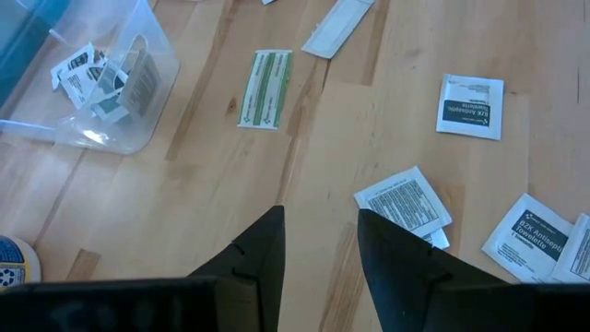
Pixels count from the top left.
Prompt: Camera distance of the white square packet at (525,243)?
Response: roughly 21.0 cm

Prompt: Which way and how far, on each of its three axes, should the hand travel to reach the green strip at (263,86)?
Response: 4.5 cm to the left, 3.1 cm up, 20.6 cm forward

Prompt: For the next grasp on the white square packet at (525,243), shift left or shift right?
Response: right

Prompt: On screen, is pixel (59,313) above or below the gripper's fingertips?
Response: below

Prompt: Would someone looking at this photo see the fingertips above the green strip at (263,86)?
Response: no

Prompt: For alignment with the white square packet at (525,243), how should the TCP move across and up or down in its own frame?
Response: 15.2 cm to the right, 6.6 cm down

